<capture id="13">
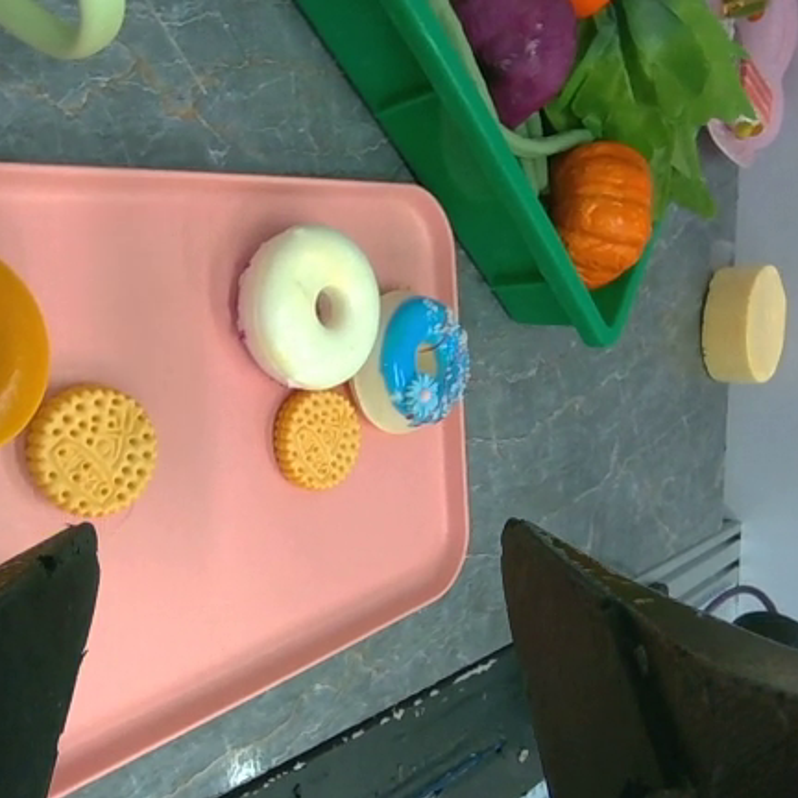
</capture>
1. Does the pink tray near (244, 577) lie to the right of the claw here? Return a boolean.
false
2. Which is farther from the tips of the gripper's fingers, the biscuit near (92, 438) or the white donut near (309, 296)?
white donut
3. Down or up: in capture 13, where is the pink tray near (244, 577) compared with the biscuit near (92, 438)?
down
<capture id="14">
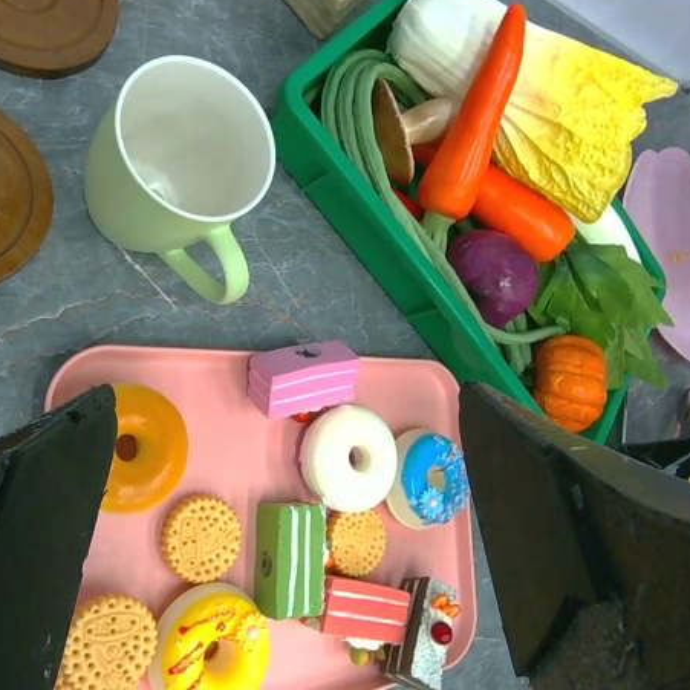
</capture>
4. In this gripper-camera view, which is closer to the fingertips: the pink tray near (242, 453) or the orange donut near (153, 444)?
orange donut
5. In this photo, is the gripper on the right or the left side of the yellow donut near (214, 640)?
right
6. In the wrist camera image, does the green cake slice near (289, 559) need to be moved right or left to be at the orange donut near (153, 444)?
left
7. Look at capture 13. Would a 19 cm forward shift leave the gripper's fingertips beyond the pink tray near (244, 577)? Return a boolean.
true
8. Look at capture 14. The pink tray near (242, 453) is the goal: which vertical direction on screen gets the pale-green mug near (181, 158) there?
down
